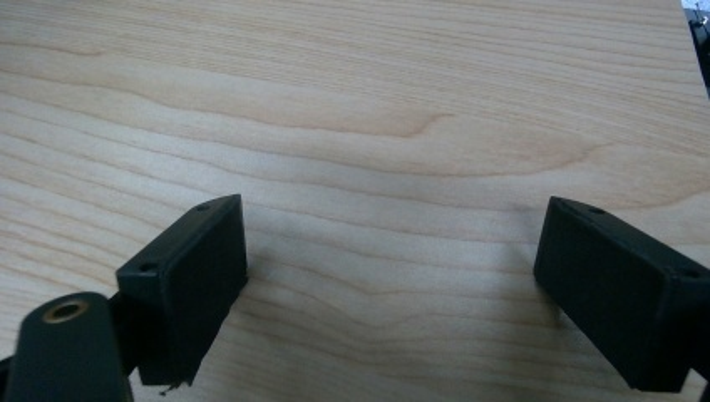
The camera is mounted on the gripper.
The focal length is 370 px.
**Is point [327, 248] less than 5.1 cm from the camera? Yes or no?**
no

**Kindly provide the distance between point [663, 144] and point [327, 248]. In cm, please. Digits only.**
11.7

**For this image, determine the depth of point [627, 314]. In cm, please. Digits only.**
6.4

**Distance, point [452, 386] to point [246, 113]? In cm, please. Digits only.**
10.6

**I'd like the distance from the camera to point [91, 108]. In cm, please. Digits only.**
13.0

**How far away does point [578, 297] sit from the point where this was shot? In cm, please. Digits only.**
7.6

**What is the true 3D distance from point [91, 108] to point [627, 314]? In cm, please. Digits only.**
16.6

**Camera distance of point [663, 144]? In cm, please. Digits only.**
12.0

